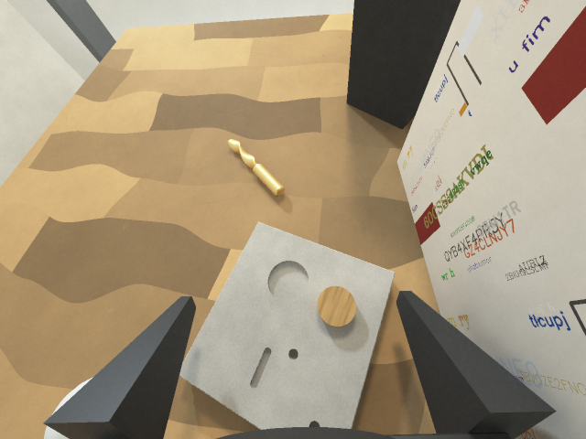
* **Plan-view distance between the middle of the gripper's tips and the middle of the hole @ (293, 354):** 1 inch
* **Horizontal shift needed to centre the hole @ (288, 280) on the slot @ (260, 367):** 2 inches
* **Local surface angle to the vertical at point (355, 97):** 0°
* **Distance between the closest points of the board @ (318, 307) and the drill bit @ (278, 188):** 1 inch
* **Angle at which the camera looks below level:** 63°
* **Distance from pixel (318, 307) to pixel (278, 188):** 4 inches
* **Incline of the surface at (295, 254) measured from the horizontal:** 0°
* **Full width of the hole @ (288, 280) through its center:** 1 inch
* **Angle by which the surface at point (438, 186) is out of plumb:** 0°
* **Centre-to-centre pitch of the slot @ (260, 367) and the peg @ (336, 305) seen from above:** 2 inches
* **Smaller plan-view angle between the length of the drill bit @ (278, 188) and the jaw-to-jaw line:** 53°
